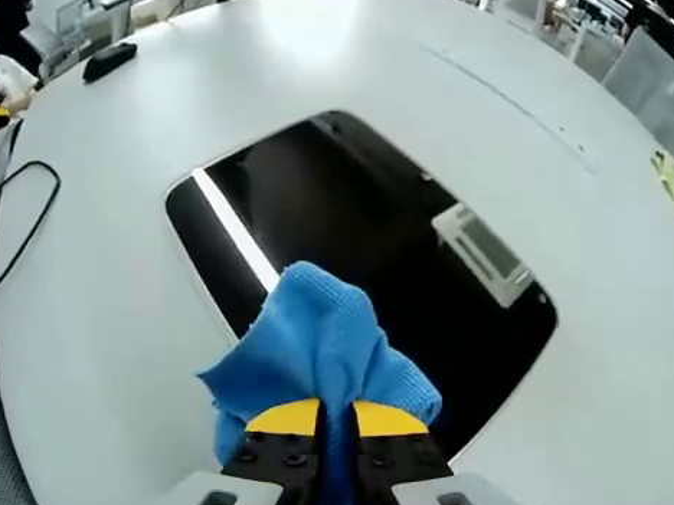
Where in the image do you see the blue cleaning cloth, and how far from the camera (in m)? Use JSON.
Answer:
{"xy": [311, 353], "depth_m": 0.112}

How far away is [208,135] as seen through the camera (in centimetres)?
21.6

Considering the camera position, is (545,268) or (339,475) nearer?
(339,475)

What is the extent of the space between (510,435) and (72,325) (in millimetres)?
262

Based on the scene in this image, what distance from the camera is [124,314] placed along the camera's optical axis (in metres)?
0.140

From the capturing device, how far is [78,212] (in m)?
0.173

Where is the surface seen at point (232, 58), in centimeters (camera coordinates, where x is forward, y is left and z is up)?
(29.7, 12.2, 23.7)

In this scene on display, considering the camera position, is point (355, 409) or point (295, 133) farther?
point (295, 133)

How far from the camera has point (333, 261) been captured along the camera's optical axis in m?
0.160

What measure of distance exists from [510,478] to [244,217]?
0.213 metres

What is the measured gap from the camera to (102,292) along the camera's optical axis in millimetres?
144

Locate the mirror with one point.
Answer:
(376, 238)

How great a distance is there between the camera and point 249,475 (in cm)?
5.8

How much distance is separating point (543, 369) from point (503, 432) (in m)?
0.046

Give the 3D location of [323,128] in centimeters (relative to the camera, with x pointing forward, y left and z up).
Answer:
(21.7, 1.0, 9.4)

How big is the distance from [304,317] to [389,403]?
0.048 metres

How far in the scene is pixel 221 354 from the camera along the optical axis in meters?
0.135

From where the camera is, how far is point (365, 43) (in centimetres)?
33.5

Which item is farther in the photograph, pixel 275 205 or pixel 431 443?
pixel 275 205
